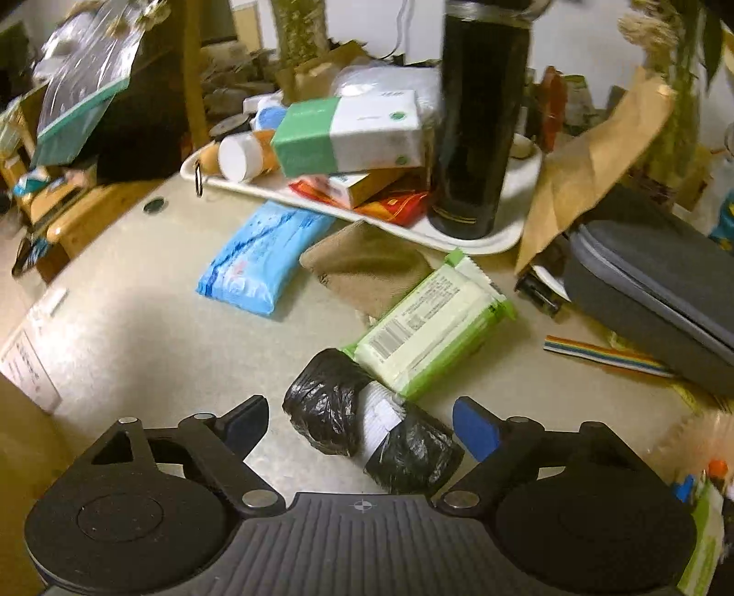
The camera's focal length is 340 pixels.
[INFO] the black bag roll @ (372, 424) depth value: 163 millimeters
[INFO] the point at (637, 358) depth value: 194 millimeters
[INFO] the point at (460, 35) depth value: 163 millimeters
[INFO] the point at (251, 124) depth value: 396 millimeters
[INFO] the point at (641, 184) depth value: 261 millimeters
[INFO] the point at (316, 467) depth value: 186 millimeters
